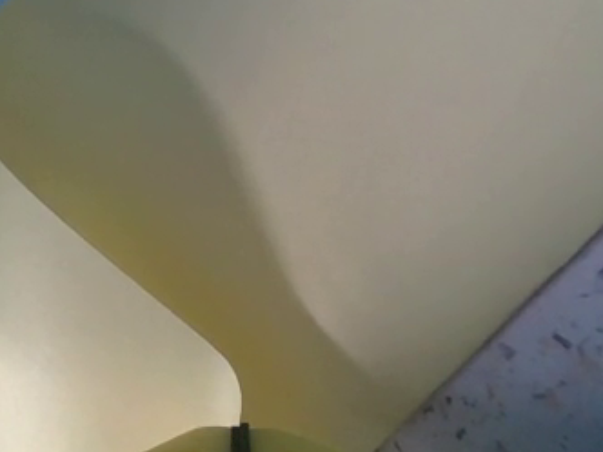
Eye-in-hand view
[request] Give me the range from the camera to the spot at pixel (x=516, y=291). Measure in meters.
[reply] 0.097 m
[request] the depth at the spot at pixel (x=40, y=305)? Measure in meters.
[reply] 0.135 m
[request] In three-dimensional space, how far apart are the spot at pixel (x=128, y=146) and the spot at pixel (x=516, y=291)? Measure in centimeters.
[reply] 7.1 cm
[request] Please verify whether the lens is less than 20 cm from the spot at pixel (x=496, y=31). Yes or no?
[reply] yes
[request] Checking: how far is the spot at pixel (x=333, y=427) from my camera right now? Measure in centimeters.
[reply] 10.8 cm
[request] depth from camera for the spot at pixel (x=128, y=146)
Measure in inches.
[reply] 5.0 in
